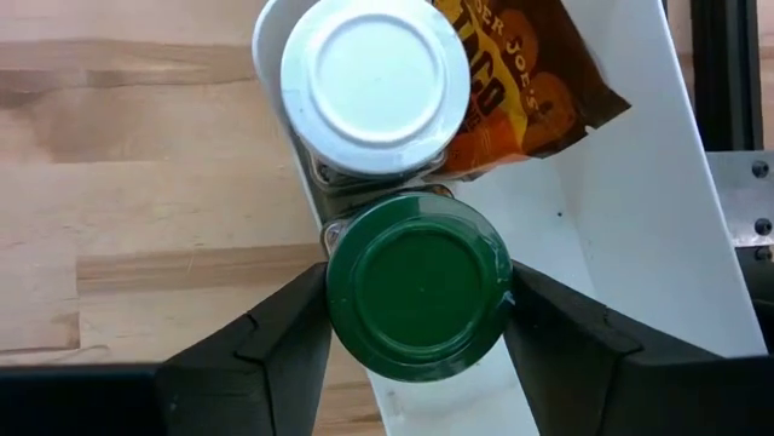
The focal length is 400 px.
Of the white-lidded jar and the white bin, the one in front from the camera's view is the white-lidded jar.
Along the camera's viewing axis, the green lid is 3.5 inches out.
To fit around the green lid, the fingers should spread 1.7 inches.
